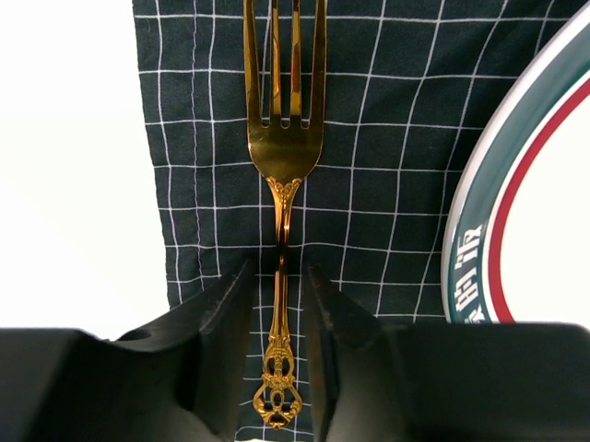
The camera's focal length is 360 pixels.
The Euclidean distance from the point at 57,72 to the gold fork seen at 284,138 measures 0.081 meters.
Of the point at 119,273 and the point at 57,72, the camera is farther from the point at 119,273.
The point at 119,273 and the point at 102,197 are 0.036 meters apart.
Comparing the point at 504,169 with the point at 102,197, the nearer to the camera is the point at 504,169.
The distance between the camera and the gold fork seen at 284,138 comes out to 0.124 meters.
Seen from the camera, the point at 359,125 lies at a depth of 0.121 meters.
